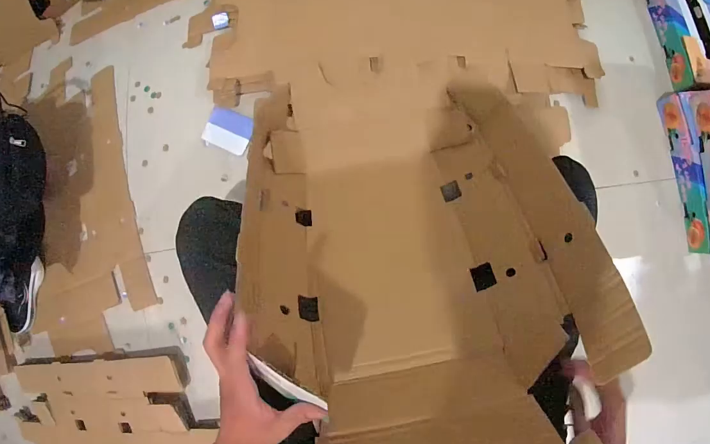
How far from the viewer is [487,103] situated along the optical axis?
2.375 ft

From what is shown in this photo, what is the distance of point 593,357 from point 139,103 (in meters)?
1.01

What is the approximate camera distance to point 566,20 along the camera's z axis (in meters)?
0.72

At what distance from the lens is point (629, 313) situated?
1.173 feet

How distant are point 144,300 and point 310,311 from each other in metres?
0.50

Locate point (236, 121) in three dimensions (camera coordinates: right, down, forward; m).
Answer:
(-0.254, -0.212, 0.795)

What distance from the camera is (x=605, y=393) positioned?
37.2cm

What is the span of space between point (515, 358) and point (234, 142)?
0.66m

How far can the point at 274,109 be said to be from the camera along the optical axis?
0.67m

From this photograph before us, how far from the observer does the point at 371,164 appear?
724mm

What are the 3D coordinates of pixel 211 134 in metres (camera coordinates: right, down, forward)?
(-0.311, -0.186, 0.796)

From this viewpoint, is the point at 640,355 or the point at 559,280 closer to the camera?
the point at 640,355

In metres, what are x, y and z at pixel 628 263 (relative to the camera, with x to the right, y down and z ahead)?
(0.702, 0.107, 0.838)

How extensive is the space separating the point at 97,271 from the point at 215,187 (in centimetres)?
39.0

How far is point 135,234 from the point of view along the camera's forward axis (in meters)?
0.80

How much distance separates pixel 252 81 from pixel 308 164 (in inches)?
8.78

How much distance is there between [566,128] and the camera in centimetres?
74.1

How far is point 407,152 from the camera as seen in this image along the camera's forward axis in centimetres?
72.7

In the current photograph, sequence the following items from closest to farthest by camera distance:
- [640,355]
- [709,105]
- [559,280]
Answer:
[640,355]
[559,280]
[709,105]

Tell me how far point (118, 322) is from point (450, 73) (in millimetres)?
931

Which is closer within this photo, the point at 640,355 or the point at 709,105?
the point at 640,355

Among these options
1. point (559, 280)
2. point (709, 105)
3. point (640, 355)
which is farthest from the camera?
point (709, 105)
